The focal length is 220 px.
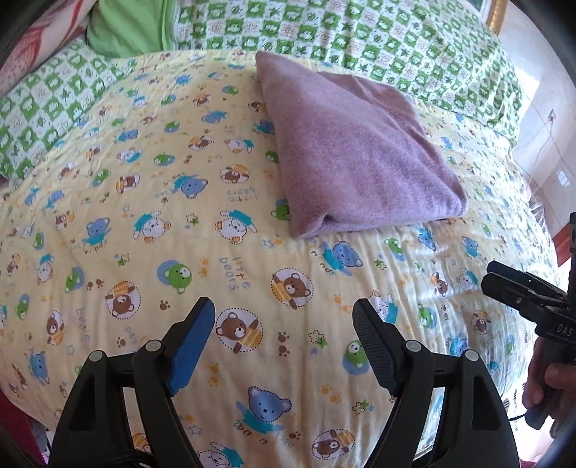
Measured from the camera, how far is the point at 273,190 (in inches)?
8.88

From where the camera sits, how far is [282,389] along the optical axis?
0.126 m

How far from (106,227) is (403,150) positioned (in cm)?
32.9

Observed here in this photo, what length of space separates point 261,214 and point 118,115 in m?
0.336

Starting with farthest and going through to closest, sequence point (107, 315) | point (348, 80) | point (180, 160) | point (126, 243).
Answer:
point (348, 80) > point (180, 160) > point (126, 243) > point (107, 315)

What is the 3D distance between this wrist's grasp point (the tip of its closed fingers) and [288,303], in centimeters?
3.4

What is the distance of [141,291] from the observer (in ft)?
0.469

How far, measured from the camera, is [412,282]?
0.637 ft

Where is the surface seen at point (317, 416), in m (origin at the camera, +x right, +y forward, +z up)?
(0.023, 0.117, -0.122)

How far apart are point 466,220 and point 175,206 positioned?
0.400 meters

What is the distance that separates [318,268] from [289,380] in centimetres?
9.4

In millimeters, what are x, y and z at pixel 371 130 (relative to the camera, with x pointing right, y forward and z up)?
(96, 207, 120)

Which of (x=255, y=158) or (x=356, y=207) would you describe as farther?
(x=255, y=158)

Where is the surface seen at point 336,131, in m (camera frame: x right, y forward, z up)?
(0.053, 0.198, 0.109)

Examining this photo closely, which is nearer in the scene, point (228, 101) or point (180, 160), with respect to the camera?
point (180, 160)

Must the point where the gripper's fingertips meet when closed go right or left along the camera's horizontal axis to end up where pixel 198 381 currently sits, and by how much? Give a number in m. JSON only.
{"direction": "left", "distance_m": 0.056}

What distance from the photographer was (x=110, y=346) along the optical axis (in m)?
0.111

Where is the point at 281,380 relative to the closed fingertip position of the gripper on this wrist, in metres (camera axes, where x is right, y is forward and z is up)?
(-0.001, -0.001, -0.060)

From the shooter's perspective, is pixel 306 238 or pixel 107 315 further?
pixel 306 238

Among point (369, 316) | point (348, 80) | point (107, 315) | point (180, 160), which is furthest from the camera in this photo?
point (348, 80)

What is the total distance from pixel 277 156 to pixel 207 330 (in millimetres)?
219

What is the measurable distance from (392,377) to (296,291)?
0.111 metres

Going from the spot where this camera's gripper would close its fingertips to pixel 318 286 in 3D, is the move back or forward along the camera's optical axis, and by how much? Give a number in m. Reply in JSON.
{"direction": "forward", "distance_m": 0.043}

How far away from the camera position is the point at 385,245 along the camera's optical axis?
212 millimetres

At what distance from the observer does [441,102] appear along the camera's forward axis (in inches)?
17.57

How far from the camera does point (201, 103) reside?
295mm

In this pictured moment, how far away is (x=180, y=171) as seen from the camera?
220mm
